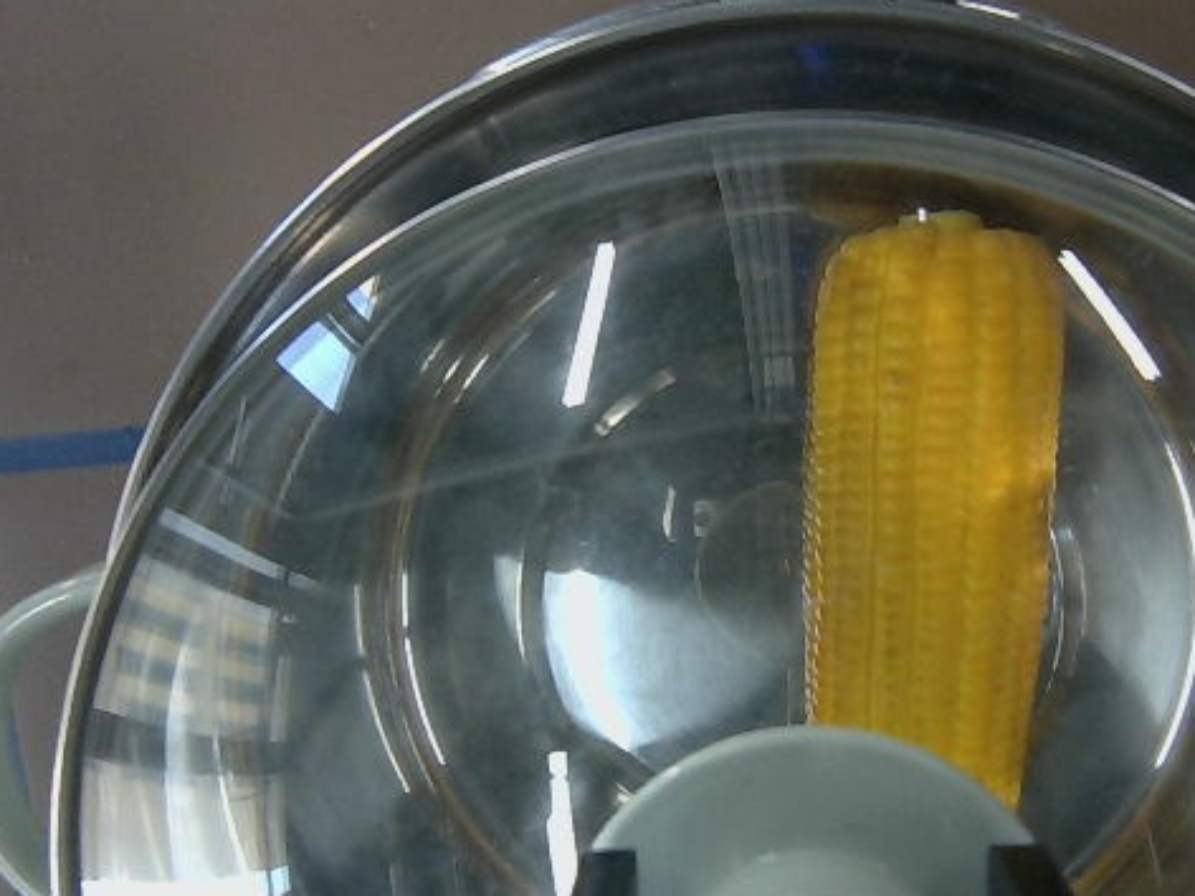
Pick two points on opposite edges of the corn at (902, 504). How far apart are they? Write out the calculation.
Actual span ≈ 4.9 cm
Endpoints: (806, 498), (1048, 513)
Span in pixels = √((1048 − 806)² + (513 − 498)²) = 242 px
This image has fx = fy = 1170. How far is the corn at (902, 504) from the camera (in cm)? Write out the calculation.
Depth = focal length × actual span ÷ span in pixels = 1170 × 4.9 ÷ 242 = 23.7 cm
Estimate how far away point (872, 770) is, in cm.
16.0
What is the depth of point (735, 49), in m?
0.180
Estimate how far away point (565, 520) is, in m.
0.279
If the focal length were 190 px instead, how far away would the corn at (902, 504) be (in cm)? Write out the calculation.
Depth = focal length × actual span ÷ span in pixels = 190 × 4.9 ÷ 242 = 3.8 cm
